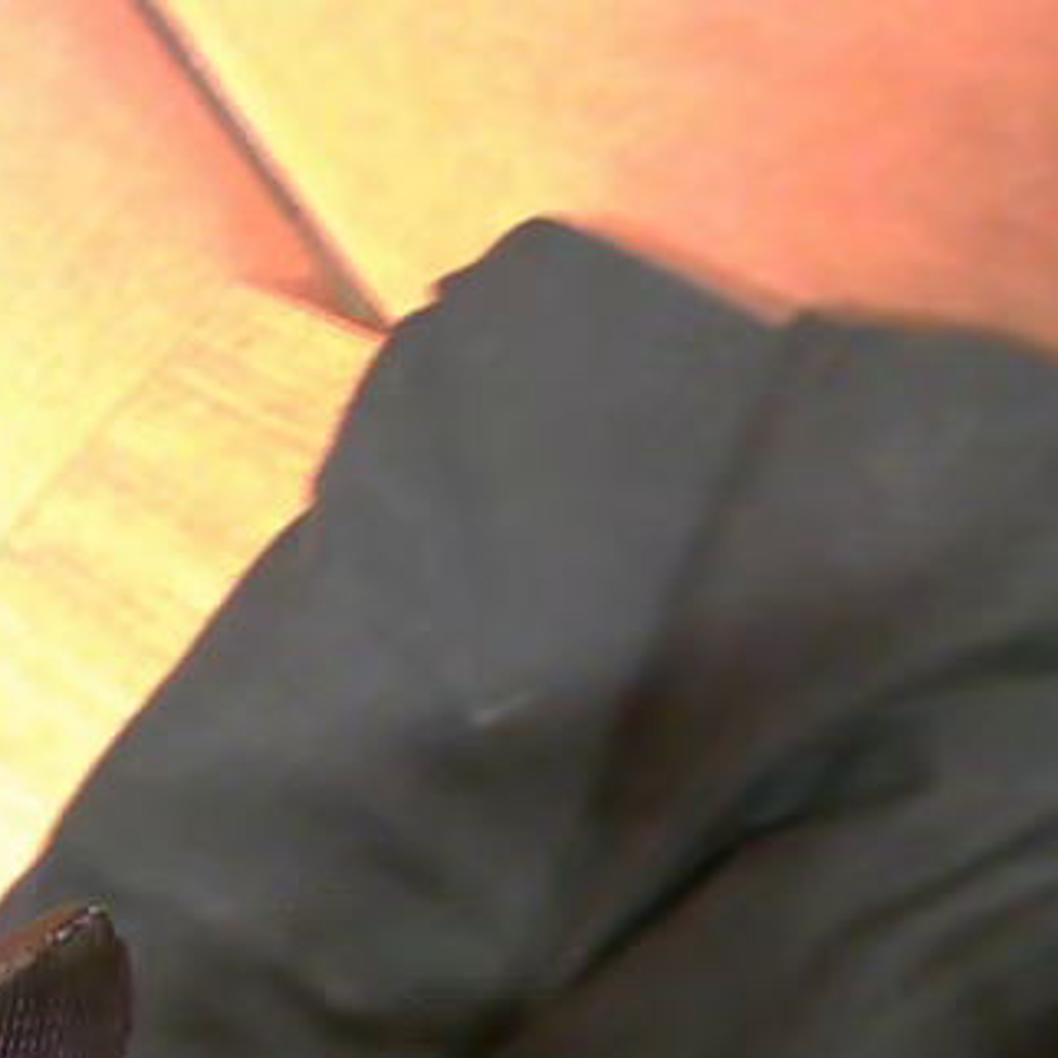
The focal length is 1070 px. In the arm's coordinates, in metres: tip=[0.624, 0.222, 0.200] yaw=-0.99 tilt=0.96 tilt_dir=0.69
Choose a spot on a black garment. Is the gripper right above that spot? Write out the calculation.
Black garment: pixel (806, 724)
Going straight down, the gripper lands at: (683, 1026)
Offset right in the image ≈ 0.017 m
Offset up in the image ≈ 0.038 m
Image right, in the arm's axes = (cos(yaw), sin(yaw)) = (cos(-0.99), sin(-0.99)) = (0.549, -0.836)
Image up, in the arm's axes = (-sin(yaw), cos(yaw)) = (0.836, 0.549)
Move = offset right × image right + offset up × image up = 0.017 × (0.549, -0.836) + 0.038 × (0.836, 0.549) = (0.041, 0.007) m
Target = tip + move = (0.624, 0.222) + (0.041, 0.007) = (0.665, 0.229) m
Distance to move = √(0.041² + 0.007²) = 0.042 m
Lined up (within 0.02 m)? 0.042 ≥ 0.02, so no
